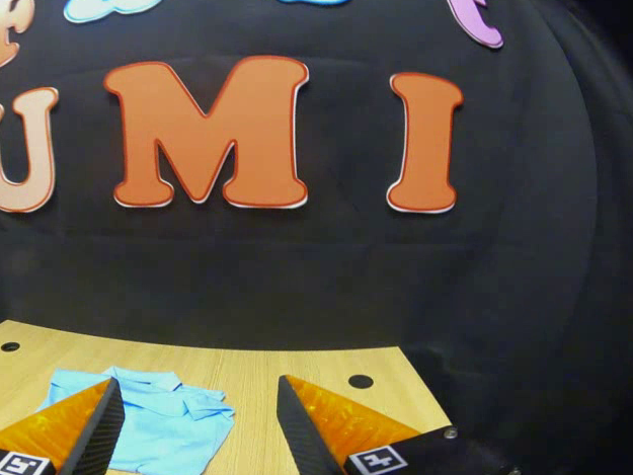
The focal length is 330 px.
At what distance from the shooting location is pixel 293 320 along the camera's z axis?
0.657 m

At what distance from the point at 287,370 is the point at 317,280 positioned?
0.715 ft

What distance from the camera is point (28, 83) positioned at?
38.7cm

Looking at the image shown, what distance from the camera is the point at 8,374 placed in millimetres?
367

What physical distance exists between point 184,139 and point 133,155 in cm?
10.0

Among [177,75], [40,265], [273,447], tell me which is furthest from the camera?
[40,265]

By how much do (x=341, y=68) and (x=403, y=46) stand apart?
14.9 centimetres

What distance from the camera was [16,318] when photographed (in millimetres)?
529

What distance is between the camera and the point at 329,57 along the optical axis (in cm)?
48.8

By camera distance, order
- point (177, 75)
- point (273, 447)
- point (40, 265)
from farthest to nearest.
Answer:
1. point (40, 265)
2. point (177, 75)
3. point (273, 447)

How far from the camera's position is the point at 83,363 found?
1.629ft

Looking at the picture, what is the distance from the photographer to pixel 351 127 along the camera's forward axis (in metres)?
0.532

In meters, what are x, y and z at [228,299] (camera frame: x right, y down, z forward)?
(-0.170, 0.140, 0.616)

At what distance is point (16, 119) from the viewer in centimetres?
40.5

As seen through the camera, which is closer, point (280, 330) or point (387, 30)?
point (387, 30)

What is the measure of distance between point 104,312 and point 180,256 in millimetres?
256

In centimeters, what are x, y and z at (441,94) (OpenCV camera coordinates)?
(26.6, -29.2, 53.6)

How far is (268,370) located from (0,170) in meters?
0.763

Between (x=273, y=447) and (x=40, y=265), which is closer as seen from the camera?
(x=273, y=447)

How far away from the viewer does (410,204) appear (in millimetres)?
591

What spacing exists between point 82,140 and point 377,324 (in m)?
0.735

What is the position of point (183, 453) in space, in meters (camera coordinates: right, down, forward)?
(-0.148, 0.344, 0.333)

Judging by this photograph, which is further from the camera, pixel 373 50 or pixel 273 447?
pixel 373 50
